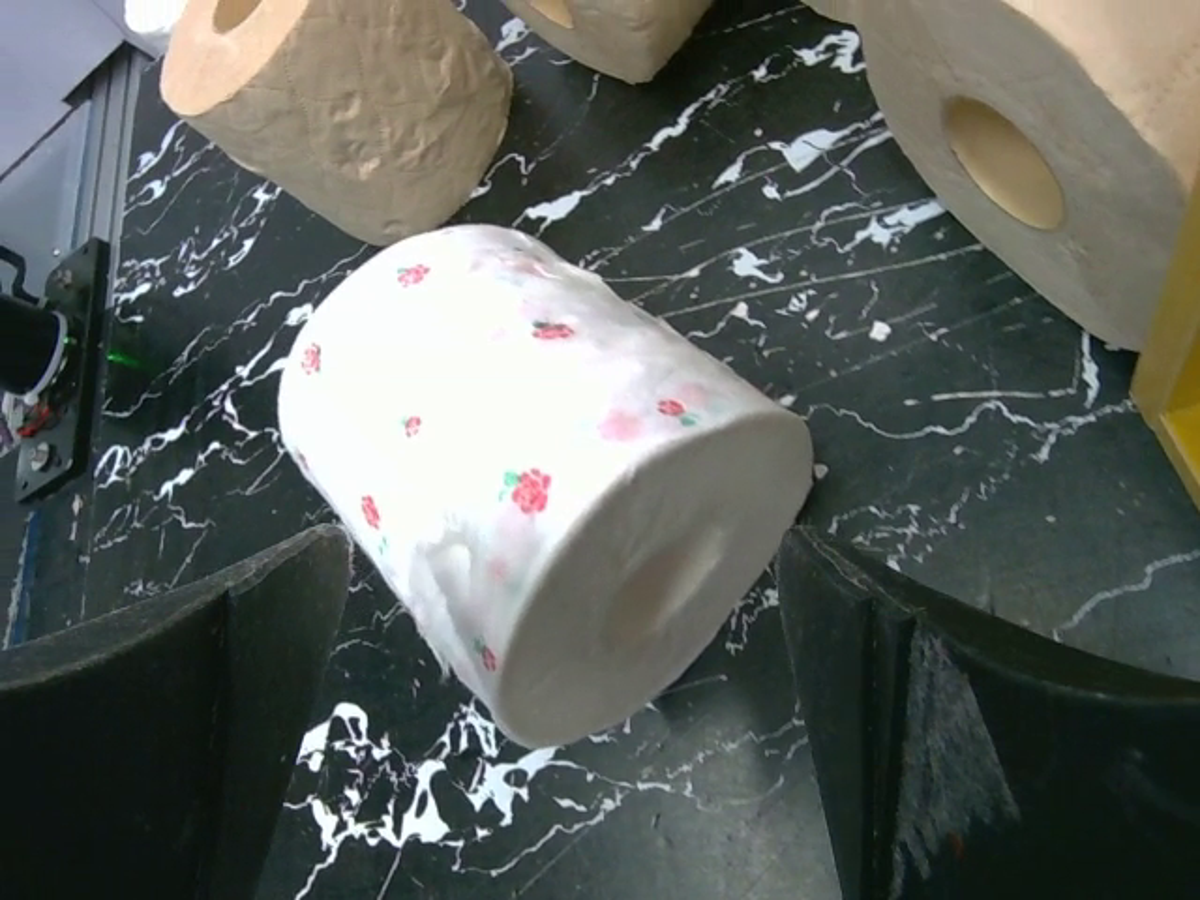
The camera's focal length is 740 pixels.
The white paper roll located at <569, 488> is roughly 9 centimetres across.
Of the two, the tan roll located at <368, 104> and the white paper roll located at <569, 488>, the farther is the tan roll.
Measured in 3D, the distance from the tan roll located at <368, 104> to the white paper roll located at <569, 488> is 23 centimetres.
